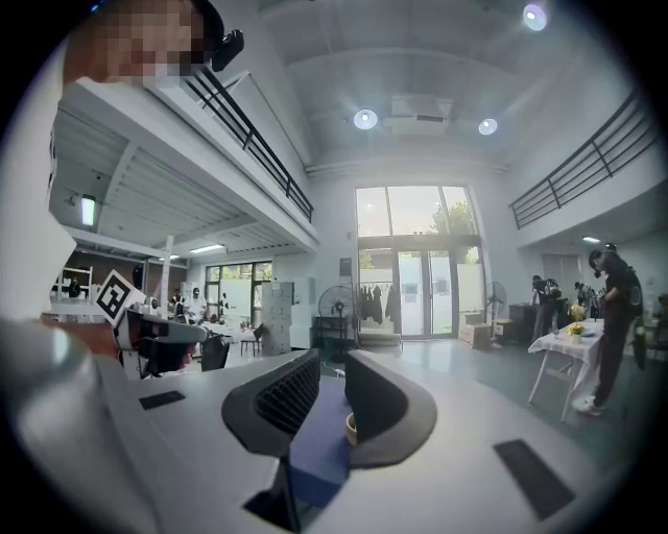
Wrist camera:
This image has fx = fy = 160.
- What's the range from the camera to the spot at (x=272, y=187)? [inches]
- 83.2 in
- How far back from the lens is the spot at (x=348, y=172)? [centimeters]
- 417.9 cm
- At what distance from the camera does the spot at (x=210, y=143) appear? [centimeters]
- 103.1 cm
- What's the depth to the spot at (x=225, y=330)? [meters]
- 4.244 m
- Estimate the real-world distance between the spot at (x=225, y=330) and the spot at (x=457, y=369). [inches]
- 235.9 in
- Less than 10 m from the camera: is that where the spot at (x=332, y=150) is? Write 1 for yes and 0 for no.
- 1
